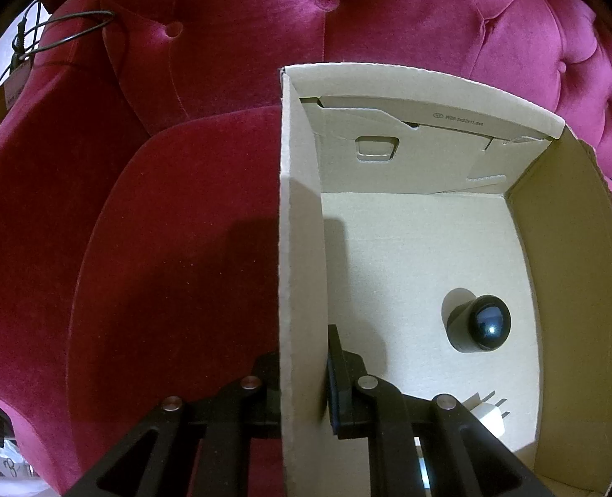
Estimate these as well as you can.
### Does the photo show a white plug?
yes

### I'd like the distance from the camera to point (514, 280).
171 millimeters

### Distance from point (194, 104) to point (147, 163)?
103 millimeters

